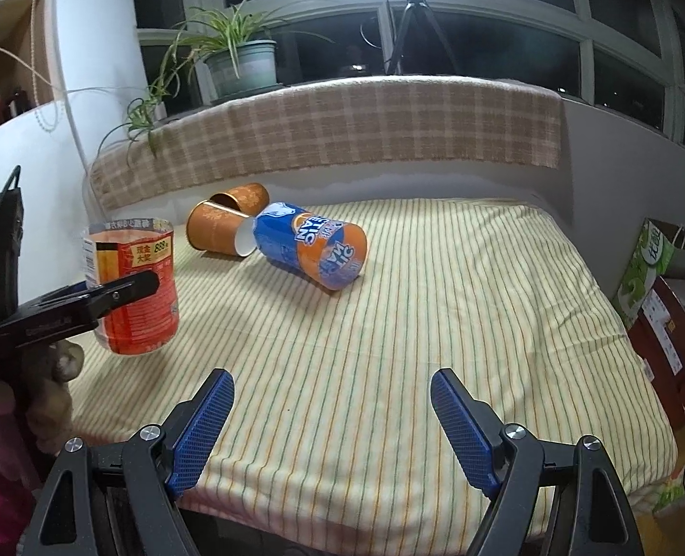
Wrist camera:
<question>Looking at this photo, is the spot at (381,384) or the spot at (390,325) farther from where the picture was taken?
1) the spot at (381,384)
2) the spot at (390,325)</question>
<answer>2</answer>
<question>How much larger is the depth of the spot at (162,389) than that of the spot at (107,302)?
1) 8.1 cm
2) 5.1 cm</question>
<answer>1</answer>
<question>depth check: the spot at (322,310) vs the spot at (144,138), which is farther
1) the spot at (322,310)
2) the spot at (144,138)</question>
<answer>2</answer>
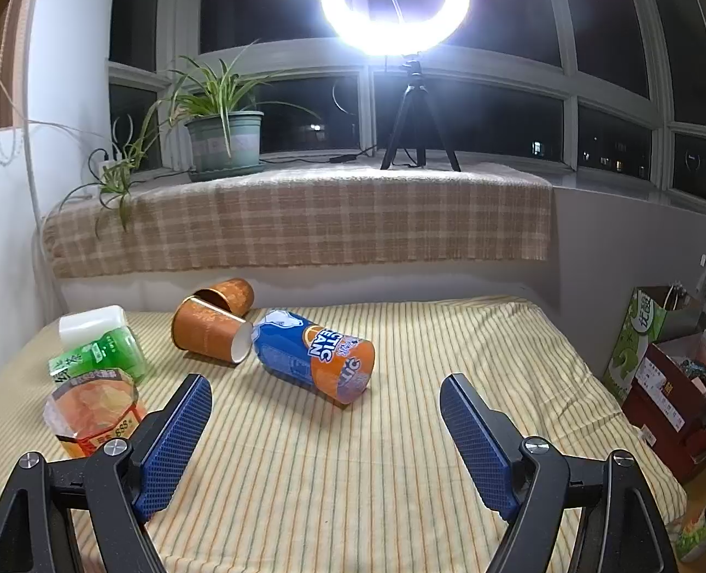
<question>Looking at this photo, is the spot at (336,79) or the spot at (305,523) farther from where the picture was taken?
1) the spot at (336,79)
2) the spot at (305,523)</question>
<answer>1</answer>
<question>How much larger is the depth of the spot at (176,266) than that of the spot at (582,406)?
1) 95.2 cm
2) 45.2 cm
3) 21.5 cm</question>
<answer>3</answer>
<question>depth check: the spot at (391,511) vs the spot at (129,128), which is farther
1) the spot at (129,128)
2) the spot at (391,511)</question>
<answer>1</answer>
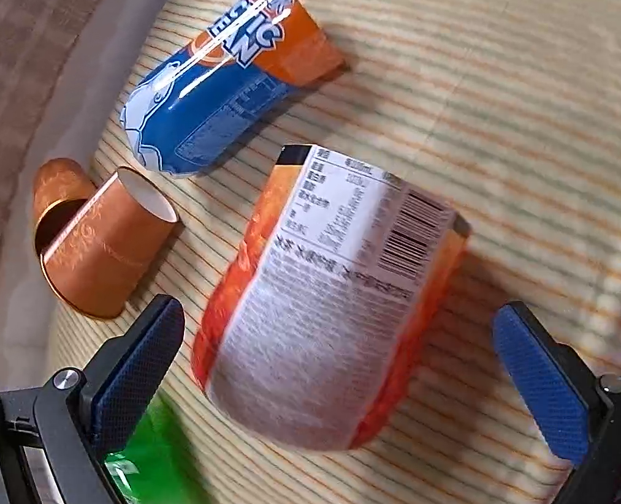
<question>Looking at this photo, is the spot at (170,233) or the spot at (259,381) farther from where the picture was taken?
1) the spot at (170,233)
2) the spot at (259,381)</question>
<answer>1</answer>
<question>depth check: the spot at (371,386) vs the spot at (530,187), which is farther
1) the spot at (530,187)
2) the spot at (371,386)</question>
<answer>1</answer>
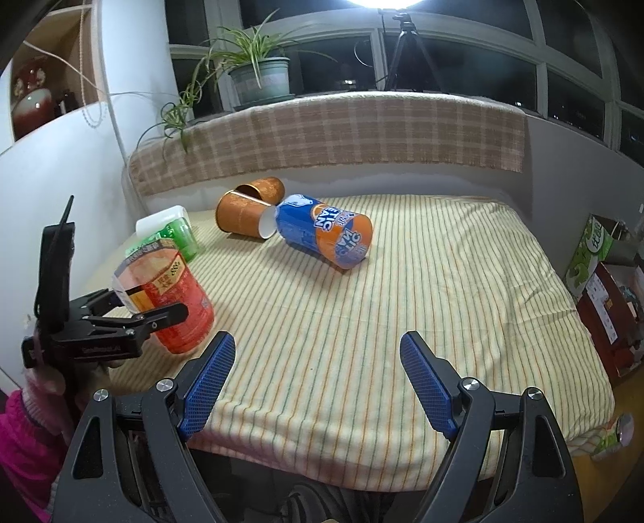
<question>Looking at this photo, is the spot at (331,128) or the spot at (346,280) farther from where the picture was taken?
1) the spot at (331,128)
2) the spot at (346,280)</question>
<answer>1</answer>
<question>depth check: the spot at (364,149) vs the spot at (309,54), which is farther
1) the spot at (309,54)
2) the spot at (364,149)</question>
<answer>1</answer>
